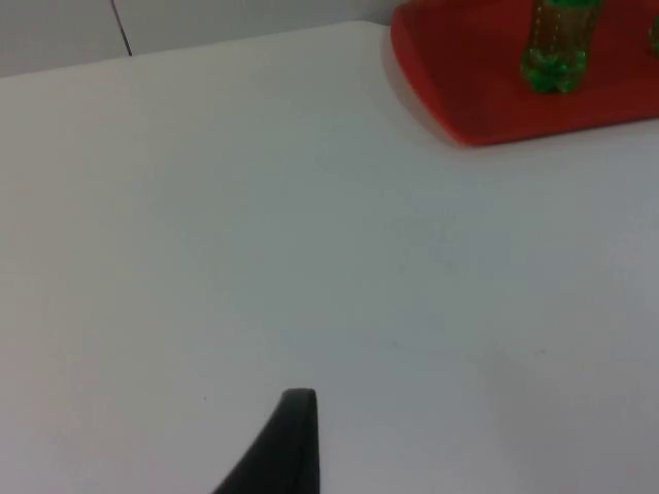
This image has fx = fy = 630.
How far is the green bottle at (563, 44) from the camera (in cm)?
58.8
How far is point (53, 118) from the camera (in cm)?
66.0
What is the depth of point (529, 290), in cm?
49.3
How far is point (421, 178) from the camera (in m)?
0.579
